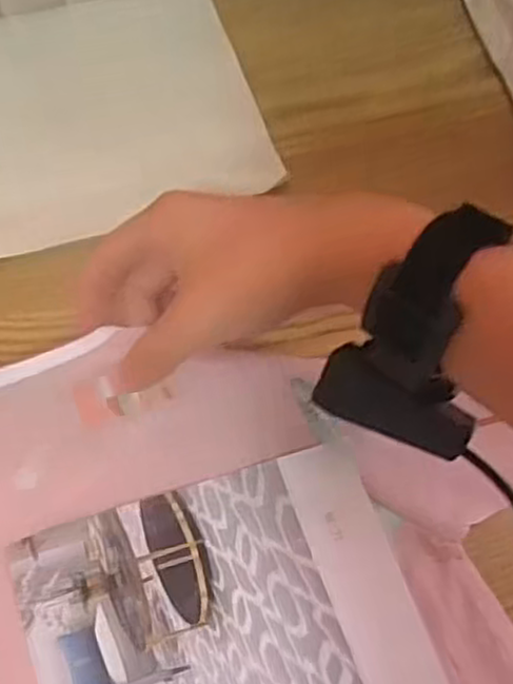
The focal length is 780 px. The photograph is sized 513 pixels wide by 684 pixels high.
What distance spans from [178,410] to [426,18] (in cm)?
34.6

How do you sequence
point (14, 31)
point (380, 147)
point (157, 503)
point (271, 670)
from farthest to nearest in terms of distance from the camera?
point (14, 31) → point (380, 147) → point (157, 503) → point (271, 670)

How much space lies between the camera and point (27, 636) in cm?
33.8

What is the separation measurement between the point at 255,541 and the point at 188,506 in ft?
0.12

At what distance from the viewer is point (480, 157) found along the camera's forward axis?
50.8cm

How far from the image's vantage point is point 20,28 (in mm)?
574

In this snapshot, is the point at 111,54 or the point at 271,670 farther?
the point at 111,54

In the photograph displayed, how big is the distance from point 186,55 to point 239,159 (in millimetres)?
99

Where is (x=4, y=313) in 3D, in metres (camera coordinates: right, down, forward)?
(-0.142, -0.013, 0.448)

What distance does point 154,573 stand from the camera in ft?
1.18

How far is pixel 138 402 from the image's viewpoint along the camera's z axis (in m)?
0.39

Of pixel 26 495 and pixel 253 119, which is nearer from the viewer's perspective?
pixel 26 495

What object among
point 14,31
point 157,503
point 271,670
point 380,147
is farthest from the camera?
point 14,31

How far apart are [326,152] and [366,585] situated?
0.899 ft

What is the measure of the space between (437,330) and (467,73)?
31.0 centimetres

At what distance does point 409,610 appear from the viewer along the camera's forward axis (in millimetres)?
354

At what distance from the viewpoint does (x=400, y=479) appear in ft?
1.30

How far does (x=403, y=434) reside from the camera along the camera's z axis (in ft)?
1.14

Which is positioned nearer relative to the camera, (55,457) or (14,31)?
(55,457)

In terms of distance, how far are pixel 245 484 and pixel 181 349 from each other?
0.08 m

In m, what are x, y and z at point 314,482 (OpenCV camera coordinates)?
(0.029, 0.072, 0.389)

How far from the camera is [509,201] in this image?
1.571 feet

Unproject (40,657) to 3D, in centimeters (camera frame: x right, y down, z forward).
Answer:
(-9.9, 14.3, 33.3)
